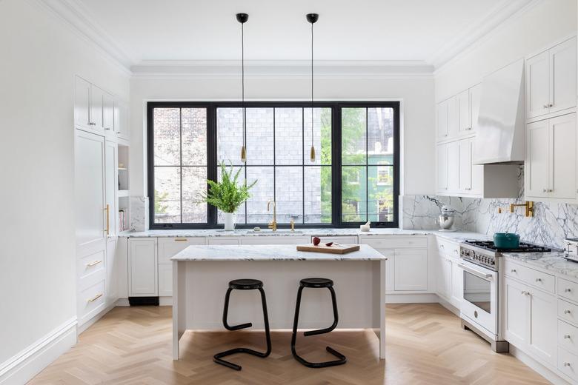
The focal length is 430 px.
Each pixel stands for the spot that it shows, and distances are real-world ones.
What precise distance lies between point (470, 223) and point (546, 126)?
235 cm

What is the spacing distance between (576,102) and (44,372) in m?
4.69

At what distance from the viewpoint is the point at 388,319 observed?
491cm

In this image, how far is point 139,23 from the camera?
4.43 metres

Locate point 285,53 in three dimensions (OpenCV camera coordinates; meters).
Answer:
(-0.04, -1.78, 5.48)

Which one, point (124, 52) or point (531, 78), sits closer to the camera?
point (531, 78)

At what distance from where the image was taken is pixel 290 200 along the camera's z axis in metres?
6.13

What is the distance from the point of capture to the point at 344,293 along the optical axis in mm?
4059

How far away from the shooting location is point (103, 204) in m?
4.89

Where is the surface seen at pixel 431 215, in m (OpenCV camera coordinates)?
(2.00, 0.33, 5.98)

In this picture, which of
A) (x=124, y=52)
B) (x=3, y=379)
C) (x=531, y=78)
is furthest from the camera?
(x=124, y=52)

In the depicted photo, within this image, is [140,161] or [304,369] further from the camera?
[140,161]

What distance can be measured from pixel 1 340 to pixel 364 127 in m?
4.82

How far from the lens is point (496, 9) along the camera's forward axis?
4.12m

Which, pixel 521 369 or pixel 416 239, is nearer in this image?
pixel 521 369

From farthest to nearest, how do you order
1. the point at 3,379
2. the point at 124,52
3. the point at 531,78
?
the point at 124,52, the point at 531,78, the point at 3,379

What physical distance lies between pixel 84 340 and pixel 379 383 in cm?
290

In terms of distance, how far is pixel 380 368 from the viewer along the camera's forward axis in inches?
140

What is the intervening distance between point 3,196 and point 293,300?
2.52 meters

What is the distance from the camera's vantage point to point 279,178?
6125 millimetres

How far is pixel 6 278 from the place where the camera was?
3082 mm

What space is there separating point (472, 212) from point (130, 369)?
4443 millimetres

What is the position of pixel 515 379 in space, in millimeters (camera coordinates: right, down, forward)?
(1778, 1470, 3352)
